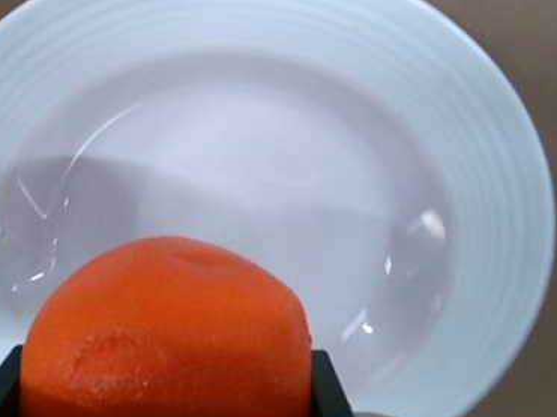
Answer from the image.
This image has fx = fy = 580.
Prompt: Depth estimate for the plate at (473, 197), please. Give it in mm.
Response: About 196 mm from the camera.

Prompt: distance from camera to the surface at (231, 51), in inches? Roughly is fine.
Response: The depth is 7 in.

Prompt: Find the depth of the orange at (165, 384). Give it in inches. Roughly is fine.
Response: Roughly 5 in from the viewpoint.

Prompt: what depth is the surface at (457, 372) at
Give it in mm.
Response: About 216 mm.

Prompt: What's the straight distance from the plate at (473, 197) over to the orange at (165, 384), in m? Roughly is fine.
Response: Around 0.12 m, point to point.

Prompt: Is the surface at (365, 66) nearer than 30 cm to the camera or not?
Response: yes

